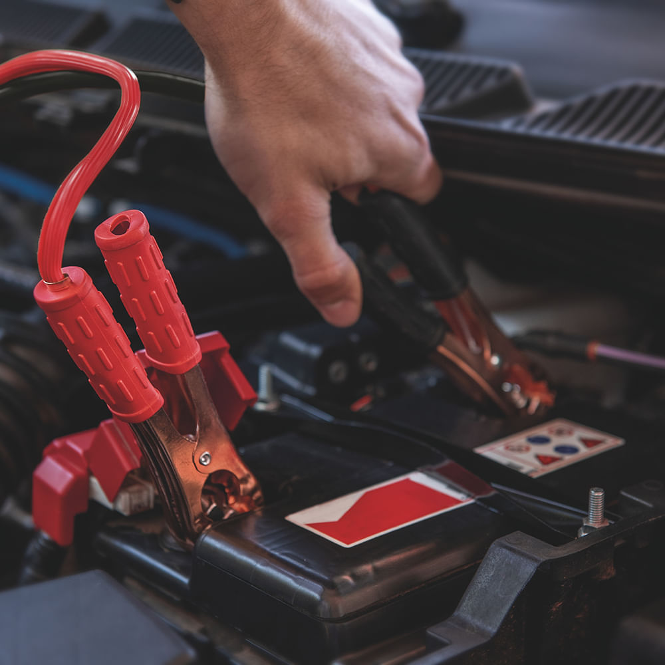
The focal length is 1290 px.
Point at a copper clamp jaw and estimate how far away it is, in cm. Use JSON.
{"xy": [194, 459], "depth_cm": 64.1}
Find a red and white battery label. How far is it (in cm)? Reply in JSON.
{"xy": [380, 509], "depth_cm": 65.5}
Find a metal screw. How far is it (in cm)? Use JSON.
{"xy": [594, 513], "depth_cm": 63.1}
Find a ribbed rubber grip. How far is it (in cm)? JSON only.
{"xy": [147, 291], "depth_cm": 59.1}
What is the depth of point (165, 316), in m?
0.601
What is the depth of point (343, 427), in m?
0.743
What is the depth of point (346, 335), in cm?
88.0
